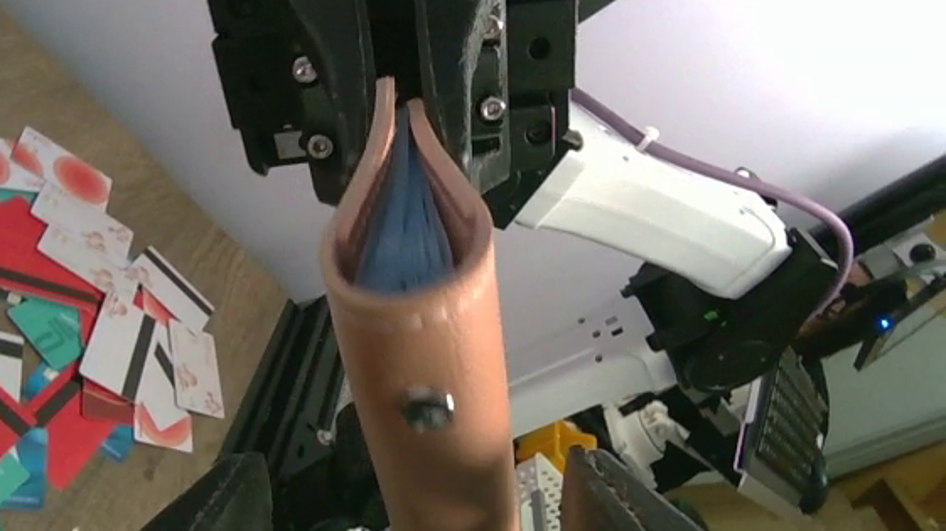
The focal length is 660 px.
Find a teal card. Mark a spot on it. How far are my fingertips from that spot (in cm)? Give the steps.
Where the fingertips would meet: pixel (417, 490), depth ~ 9.5 cm
Teal card: pixel (48, 324), depth ~ 47.9 cm
Forward = object depth - fingertip depth = 47.9 - 9.5 = 38.4 cm
Right of the fingertips ~ -26.7 cm
Down from the fingertips ~ 2.0 cm
Distance = sqrt(forward**2 + right**2 + down**2) = sqrt(38.4**2 + (-26.7)**2 + 2.0**2) = 46.8 cm
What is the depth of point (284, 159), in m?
0.201
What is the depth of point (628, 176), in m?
0.340
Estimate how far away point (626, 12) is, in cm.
63.7
